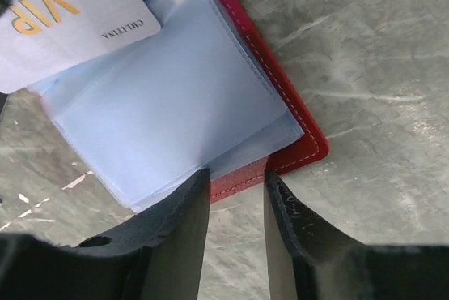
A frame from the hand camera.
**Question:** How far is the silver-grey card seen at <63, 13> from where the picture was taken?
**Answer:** I'd say 12.0 centimetres.

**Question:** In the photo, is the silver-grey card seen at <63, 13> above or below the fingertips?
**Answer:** The silver-grey card seen at <63, 13> appears above the fingertips in the photo.

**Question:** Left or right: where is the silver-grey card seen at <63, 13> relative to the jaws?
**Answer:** The answer is left.

